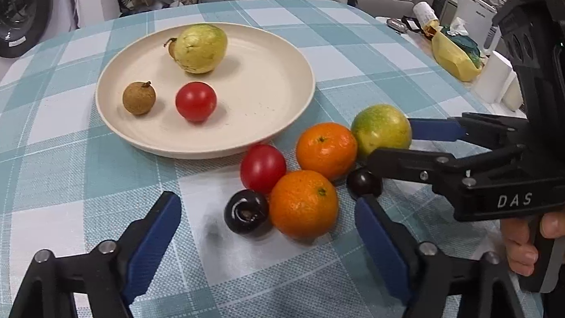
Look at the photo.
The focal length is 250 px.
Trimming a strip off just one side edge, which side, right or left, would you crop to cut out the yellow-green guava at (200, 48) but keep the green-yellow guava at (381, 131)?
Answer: Left.
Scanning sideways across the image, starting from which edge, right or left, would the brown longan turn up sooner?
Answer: Left.
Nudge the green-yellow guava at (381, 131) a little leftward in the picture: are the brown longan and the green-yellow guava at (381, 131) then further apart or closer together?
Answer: Closer together.
